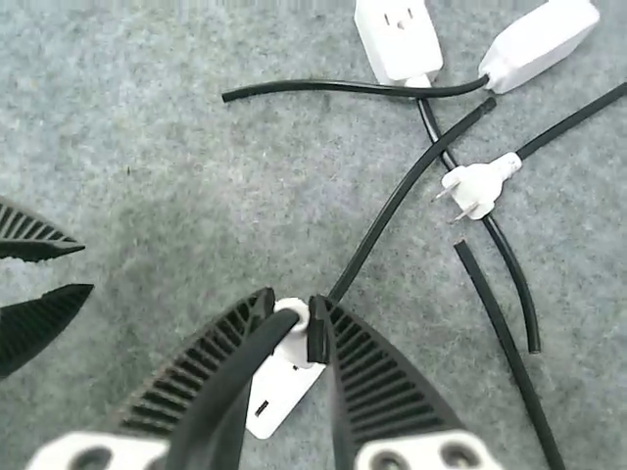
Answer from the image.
- For the spot at pixel (29, 228) and the spot at pixel (69, 337), whose distance to the camera is larger?
- The spot at pixel (69, 337).
- From the camera, how far is the spot at pixel (431, 117) (millimetres)?
- About 228 millimeters.
- Estimate how far from the lens the spot at pixel (407, 117) is. In millimetres, please.
- About 242 millimeters.
- The spot at pixel (217, 394) or the spot at pixel (128, 123): which one is nearer the camera?
- The spot at pixel (217, 394).
